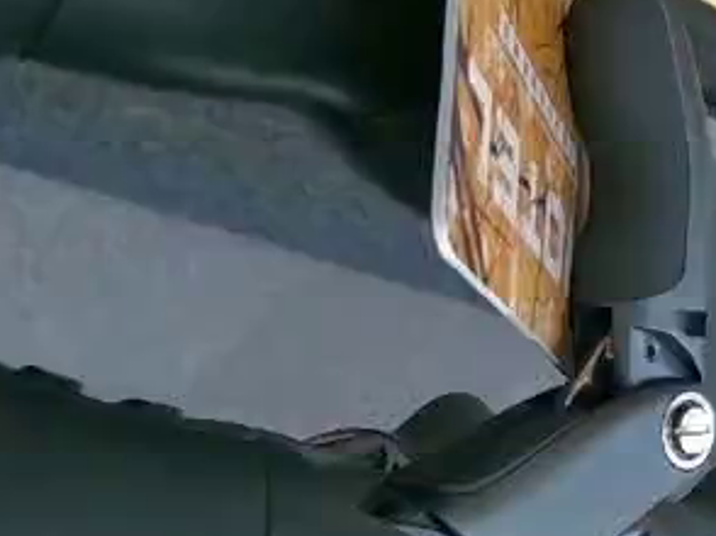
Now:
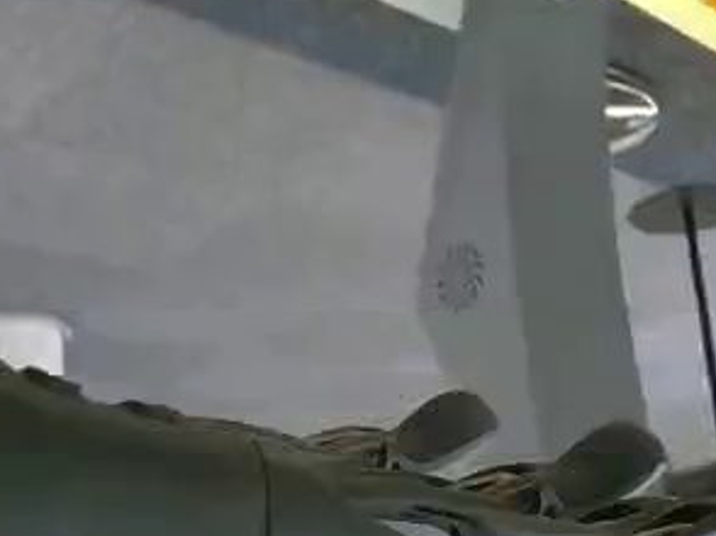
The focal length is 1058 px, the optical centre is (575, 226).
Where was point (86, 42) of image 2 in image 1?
[256, 304]
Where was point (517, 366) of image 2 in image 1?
out of view
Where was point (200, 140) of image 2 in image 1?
[364, 395]
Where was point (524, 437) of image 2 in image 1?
out of view
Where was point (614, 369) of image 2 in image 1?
out of view
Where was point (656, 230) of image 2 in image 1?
out of view
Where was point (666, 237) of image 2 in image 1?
out of view
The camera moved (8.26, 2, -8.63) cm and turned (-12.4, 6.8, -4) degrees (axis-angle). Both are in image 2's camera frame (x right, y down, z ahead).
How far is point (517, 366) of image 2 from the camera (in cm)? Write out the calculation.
Same point in image 1: out of view, so can't triangulate
Estimated depth ≈ 123.1 cm
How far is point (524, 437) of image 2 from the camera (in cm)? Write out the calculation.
Same point in image 1: out of view, so can't triangulate
Estimated depth ≈ 120.2 cm
